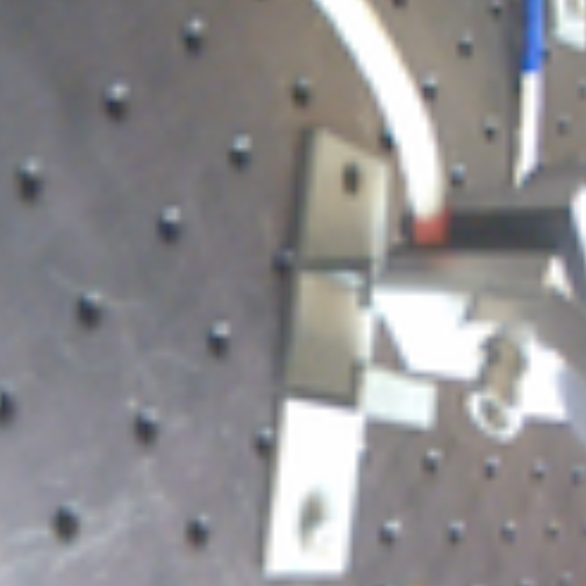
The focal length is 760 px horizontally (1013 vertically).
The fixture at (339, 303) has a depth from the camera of 0.207 metres.
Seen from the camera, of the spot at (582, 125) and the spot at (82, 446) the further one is the spot at (582, 125).
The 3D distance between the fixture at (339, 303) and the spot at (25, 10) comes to 0.101 metres.
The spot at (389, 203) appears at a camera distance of 0.226 metres.
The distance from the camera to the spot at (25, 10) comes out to 0.151 metres.
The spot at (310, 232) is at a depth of 0.200 metres.
